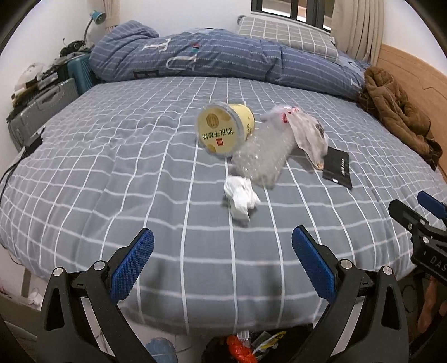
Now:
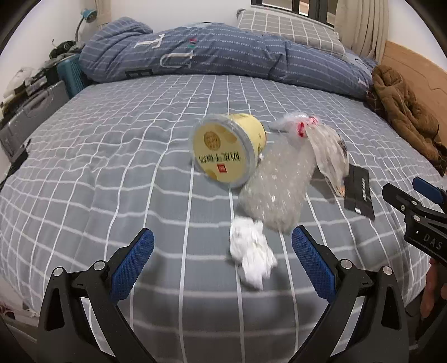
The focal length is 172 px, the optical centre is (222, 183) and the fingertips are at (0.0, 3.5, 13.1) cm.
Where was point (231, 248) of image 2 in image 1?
[224, 187]
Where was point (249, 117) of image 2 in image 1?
[242, 106]
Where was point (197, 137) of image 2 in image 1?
[201, 119]
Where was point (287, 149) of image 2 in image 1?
[271, 130]
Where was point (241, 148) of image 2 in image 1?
[234, 124]
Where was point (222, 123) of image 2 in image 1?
[220, 106]
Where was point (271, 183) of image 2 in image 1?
[256, 148]
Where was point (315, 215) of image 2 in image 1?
[295, 179]
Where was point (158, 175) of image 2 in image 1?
[169, 148]
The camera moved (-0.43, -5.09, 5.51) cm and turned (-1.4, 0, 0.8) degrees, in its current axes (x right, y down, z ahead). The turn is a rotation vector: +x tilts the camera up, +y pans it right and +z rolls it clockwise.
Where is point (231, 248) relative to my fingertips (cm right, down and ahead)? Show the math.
In image 1: (224, 187)
Lens distortion: small
With the camera's turn undone = (224, 187) rotated by (1.4, 0, -0.8) degrees = (224, 183)
Disparity in y = 183 - 248 = -65 px
Pixels from centre = 183 - 183 = 0 px
Depth = (focal length * move down - pixels from centre * move ahead) / disparity = (172 * (-5.09) - 0 * 5.51) / (-65) = (-875.48 - 0) / (-65) = -875.48 / (-65) = 13.5 cm
Right of the camera ≈ 0.7 cm
Down from the camera ≈ 5.3 cm
From the fingertips = (right, down, depth) - fingertips = (0.7, 5.3, 13.5) - (0.0, 3.5, 13.1) = (0.7, 1.8, 0.4) cm
If I closed now, would that point be between the fingertips? no
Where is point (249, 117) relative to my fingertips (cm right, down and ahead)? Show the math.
In image 1: (242, 106)
Lens distortion: too large to triangulate
Estimated depth ≈ 20.1 cm
Right of the camera ≈ 3.4 cm
Down from the camera ≈ -8.2 cm
From the fingertips = (right, down, depth) - fingertips = (3.4, -8.2, 20.1) - (0.0, 3.5, 13.1) = (3.4, -11.7, 7.0) cm
If I closed now, would that point be between the fingertips? no
